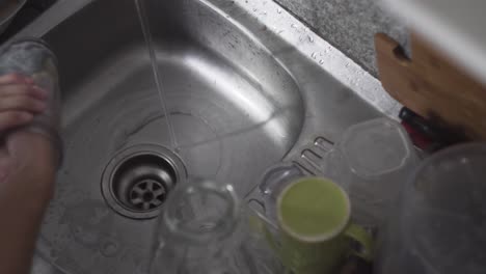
How far away from the viewer does the clear plastic container seen at (372, 167) sit? In mm, please. Leave out the unit. -> 930
Distance between the mug handle seen at (361, 241) and the drain strainer seen at (141, 180) please
In mm, please. Leave out the unit. -> 465
So how far away from us is the drain strainer in this picture? In mm, please. Leave out the unit. -> 1227
Tell me if the mug handle is nearer to the camera than 400 mm. -> No
